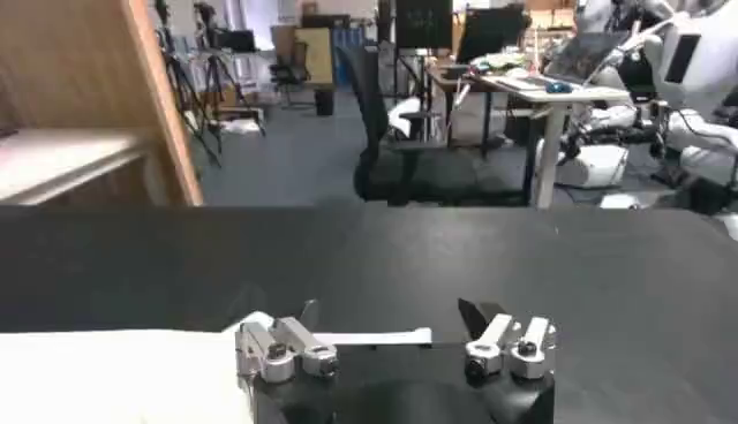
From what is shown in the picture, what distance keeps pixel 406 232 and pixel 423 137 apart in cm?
149.0

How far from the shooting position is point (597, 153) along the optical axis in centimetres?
252.1

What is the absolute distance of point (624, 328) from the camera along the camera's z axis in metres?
0.321

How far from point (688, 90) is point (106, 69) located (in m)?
2.102

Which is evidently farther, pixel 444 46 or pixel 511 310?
pixel 444 46

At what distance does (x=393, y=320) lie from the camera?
0.343 metres

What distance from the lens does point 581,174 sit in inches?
97.94

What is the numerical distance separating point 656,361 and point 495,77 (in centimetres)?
186.0

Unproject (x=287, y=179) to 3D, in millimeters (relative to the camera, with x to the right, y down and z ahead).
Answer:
(-679, -304, 3031)

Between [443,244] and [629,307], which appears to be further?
[443,244]

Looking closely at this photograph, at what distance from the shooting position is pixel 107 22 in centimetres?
119.0

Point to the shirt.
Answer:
[369,337]

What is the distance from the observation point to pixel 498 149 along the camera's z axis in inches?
132.44

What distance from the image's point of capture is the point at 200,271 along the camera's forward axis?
0.431 metres

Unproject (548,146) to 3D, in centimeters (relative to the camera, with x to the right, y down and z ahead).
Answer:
(73.1, -29.0, 155.0)

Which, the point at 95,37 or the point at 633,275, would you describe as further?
the point at 95,37

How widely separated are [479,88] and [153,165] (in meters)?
1.603

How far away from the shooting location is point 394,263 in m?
0.427
